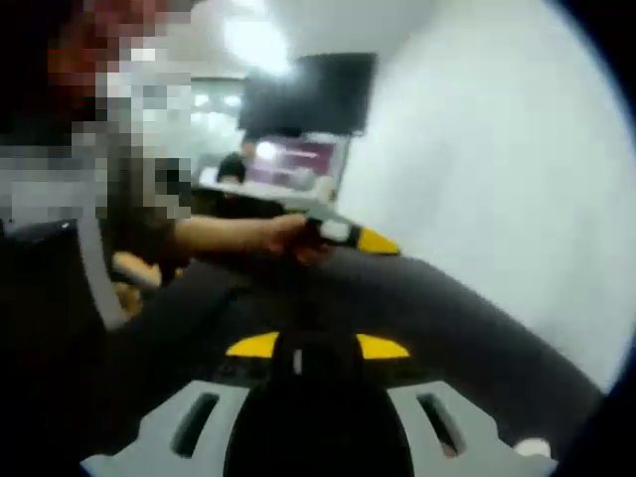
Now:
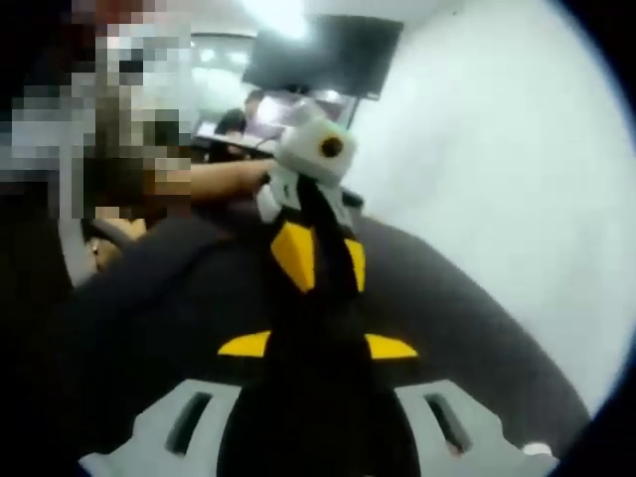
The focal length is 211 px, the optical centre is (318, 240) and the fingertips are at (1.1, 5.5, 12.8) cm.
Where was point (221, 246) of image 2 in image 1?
[244, 291]
